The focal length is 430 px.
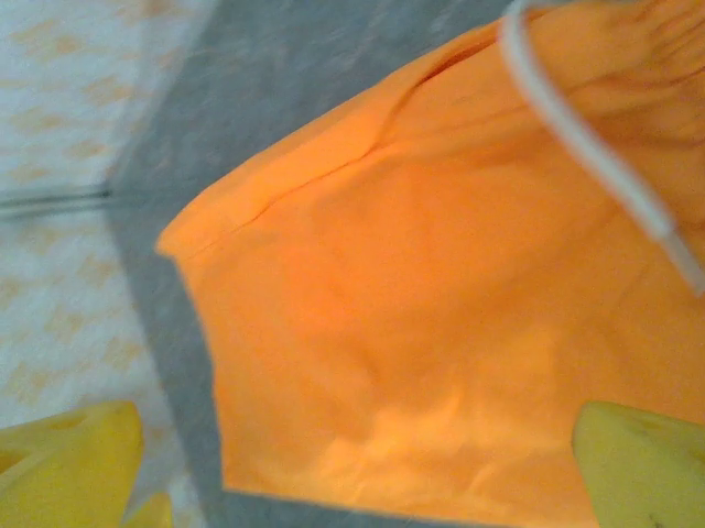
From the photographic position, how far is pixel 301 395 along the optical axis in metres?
0.333

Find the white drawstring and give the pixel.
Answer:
(595, 143)

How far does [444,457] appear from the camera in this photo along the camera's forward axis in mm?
221

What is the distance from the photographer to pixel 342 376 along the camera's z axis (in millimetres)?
281

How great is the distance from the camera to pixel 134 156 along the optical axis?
556 mm

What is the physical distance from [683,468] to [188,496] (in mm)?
784

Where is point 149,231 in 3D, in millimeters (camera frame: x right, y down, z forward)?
(-279, -39, 575)

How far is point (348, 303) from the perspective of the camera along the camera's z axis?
0.271m

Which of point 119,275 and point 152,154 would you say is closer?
point 152,154

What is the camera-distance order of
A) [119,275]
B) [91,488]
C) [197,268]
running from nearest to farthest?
1. [91,488]
2. [197,268]
3. [119,275]

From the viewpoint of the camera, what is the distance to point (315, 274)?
0.298 meters

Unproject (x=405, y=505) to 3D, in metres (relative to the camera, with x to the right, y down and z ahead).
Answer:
(0.031, 0.158, 0.275)

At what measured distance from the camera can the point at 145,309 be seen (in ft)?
2.146

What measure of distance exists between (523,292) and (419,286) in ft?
0.196

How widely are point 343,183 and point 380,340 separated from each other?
9.3 centimetres

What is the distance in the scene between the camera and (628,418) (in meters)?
0.080

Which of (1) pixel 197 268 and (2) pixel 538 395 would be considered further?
(1) pixel 197 268

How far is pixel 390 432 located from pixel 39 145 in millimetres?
574
